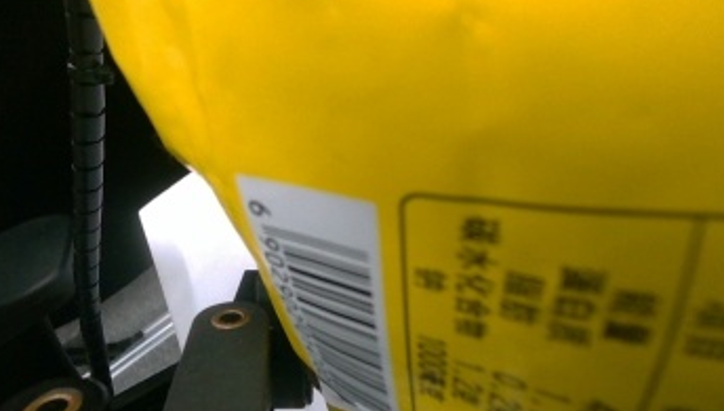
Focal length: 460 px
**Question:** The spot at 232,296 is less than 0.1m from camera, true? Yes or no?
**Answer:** no

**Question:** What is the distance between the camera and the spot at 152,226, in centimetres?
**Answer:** Roughly 38.4cm.

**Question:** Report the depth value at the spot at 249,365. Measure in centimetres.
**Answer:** The camera is 7.0cm from the spot at 249,365.

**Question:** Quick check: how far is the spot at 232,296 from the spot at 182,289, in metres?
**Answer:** Looks like 0.049m.

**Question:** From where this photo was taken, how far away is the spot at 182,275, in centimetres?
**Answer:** The spot at 182,275 sits about 32.7cm away.

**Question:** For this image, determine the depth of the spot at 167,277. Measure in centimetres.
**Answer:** It's 33.3cm away.

